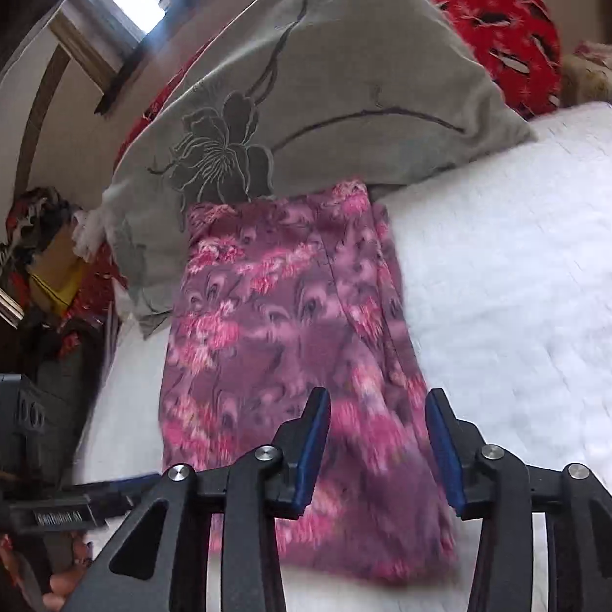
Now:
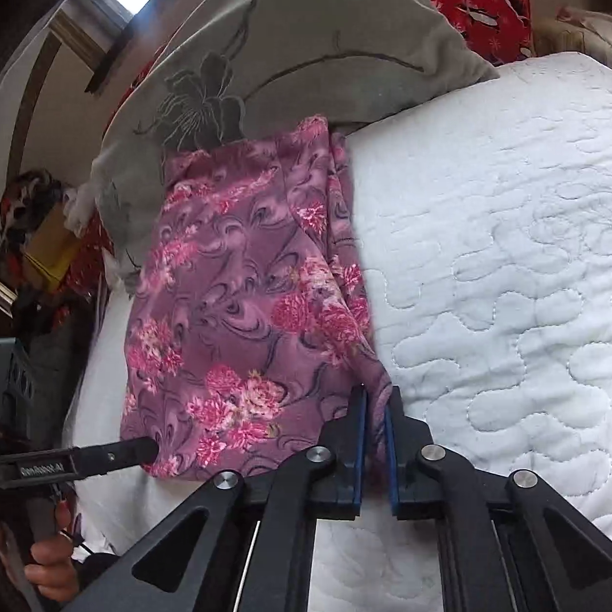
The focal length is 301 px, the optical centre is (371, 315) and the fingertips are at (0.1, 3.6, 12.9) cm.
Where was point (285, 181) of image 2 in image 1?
[331, 266]
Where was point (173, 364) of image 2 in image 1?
[226, 451]
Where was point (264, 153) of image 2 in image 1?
[300, 221]
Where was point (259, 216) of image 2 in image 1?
[309, 309]
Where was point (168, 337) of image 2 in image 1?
[215, 424]
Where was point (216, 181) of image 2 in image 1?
[245, 243]
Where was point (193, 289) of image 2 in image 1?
[241, 382]
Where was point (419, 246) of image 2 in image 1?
[478, 359]
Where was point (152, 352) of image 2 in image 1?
[197, 434]
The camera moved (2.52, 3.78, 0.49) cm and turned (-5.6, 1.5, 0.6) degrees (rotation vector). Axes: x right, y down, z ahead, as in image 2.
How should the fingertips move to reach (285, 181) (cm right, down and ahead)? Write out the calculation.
Same point in image 1: (331, 266)
Lens distortion: too large to triangulate
Depth ~ 20.0 cm
Right of the camera ~ -6.4 cm
Down from the camera ~ -9.9 cm
From the fingertips = (right, down, depth) - fingertips = (-6.4, -9.9, 20.0) - (0.1, 3.6, 12.9) = (-6.5, -13.5, 7.1) cm
Would the fingertips close on that exact spot? no
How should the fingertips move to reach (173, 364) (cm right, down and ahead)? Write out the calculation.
Same point in image 1: (226, 451)
Lens distortion: too large to triangulate
Depth ~ 16.3 cm
Right of the camera ~ -12.9 cm
Down from the camera ~ 3.2 cm
From the fingertips = (right, down, depth) - fingertips = (-12.9, 3.2, 16.3) - (0.1, 3.6, 12.9) = (-13.0, -0.4, 3.4) cm
Would the fingertips close on that exact spot? no
